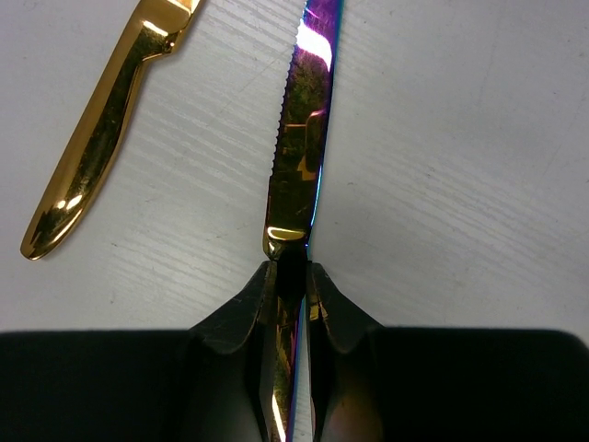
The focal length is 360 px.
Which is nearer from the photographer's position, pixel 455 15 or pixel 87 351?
pixel 87 351

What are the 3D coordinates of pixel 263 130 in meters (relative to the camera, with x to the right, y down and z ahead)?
(-0.011, -0.034, 0.139)

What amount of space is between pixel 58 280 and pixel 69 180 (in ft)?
0.149

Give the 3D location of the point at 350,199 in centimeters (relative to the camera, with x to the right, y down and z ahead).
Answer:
(2.3, -0.8, 14.4)

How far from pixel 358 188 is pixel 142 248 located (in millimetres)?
92

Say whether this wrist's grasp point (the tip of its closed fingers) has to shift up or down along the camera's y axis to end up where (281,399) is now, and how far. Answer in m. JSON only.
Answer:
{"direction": "down", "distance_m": 0.055}

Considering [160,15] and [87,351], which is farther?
[160,15]

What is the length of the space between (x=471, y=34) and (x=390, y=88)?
0.110ft

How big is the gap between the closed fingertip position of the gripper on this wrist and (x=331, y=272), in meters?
0.017

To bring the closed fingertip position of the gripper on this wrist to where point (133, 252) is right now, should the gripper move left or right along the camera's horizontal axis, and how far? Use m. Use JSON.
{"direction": "left", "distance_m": 0.066}

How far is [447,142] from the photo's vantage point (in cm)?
13.7

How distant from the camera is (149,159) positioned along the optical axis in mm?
143

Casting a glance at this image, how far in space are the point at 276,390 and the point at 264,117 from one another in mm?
111

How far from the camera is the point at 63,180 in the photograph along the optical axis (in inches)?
5.65

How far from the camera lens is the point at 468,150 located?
5.42 inches

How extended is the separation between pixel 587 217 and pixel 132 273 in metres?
0.186

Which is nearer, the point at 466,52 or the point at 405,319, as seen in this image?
the point at 466,52

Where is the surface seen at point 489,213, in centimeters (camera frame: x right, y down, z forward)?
(7.8, -0.2, 14.3)

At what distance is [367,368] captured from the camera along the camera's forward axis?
3.6 centimetres

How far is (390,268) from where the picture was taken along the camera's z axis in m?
0.149

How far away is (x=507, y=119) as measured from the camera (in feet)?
0.442

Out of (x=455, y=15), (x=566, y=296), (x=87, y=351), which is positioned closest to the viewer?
(x=87, y=351)

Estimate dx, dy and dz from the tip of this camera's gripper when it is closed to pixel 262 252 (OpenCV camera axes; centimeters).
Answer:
(-1.2, -0.7, 0.1)

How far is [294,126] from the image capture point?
5.31 inches

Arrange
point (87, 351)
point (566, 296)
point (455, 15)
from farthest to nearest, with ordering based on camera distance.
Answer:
point (566, 296)
point (455, 15)
point (87, 351)

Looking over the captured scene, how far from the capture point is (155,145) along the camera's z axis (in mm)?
142

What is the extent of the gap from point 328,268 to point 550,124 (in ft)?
0.330
